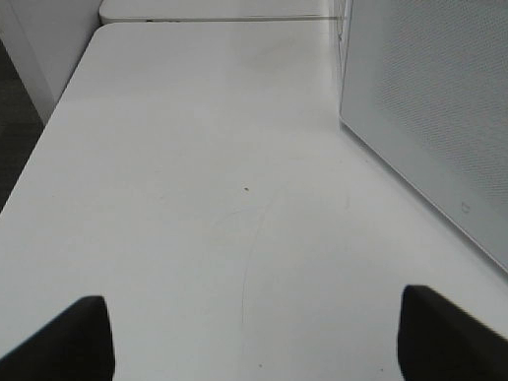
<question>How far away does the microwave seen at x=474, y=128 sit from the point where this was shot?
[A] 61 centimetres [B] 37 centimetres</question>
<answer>[B] 37 centimetres</answer>
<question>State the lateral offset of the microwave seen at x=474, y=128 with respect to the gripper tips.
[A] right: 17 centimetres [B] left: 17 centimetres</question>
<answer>[A] right: 17 centimetres</answer>
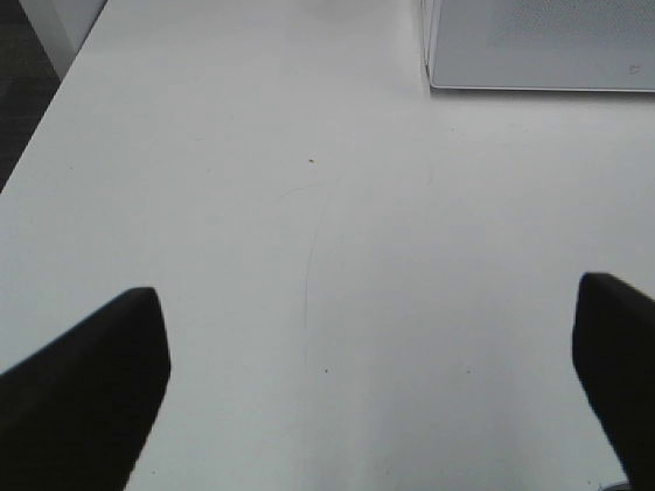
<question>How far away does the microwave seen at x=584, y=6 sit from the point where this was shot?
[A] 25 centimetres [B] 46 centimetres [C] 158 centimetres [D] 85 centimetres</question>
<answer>[B] 46 centimetres</answer>
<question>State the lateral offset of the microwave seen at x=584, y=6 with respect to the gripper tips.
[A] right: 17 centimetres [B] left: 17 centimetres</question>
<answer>[A] right: 17 centimetres</answer>
